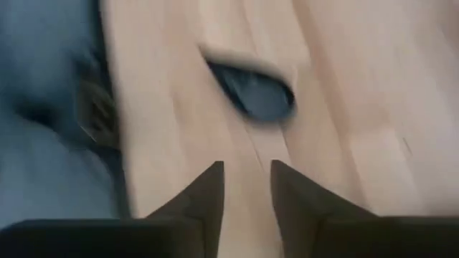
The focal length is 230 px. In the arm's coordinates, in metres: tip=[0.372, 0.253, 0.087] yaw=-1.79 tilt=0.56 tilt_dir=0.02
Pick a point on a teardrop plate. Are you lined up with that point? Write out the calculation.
Teardrop plate: at (255, 90)
Going straight down, the gripper lands at: (255, 171)
Error right in the image ≈ 0.001 m
Error up in the image ≈ 0.071 m
Image right, in the arm's axes = (cos(yaw), sin(yaw)) = (cos(-1.79), sin(-1.79)) = (-0.217, -0.976)
Image up, in the arm's axes = (-sin(yaw), cos(yaw)) = (0.976, -0.217)
Move = error right × image right + error up × image up = 0.001 × (-0.217, -0.976) + 0.071 × (0.976, -0.217) = (0.069, -0.016) m
New position = tip + move = (0.372, 0.253) + (0.069, -0.016) = (0.441, 0.237) m
Distance to move = √(0.069² + (-0.016)²) = 0.071 m
Lined up (within 0.02 m)? 0.071 ≥ 0.02, so no
